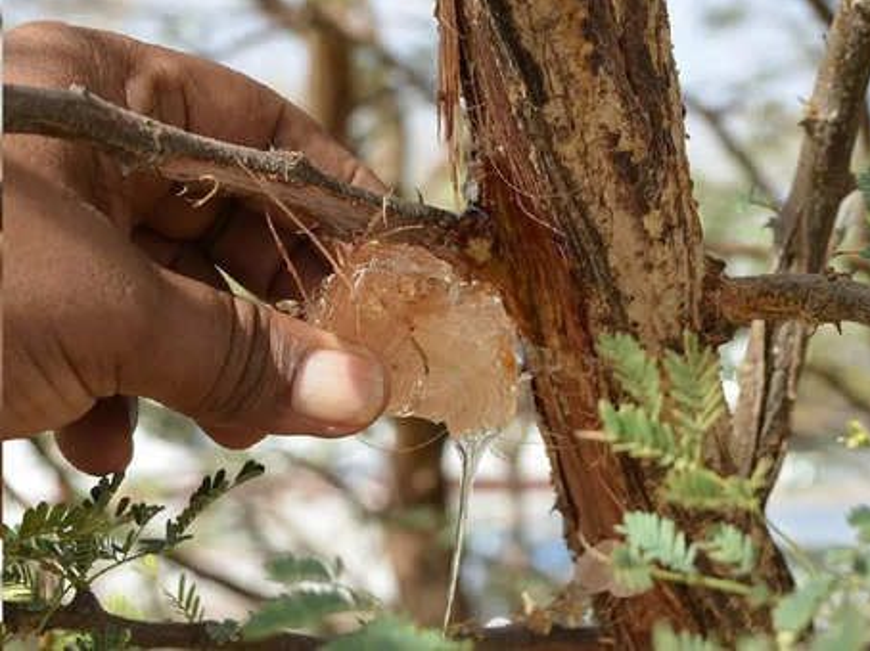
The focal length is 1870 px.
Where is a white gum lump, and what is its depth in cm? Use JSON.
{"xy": [426, 334], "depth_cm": 35.2}
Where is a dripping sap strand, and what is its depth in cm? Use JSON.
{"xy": [466, 483], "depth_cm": 35.9}
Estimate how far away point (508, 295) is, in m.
0.349
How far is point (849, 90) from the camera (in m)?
0.397
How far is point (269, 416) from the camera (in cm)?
32.8
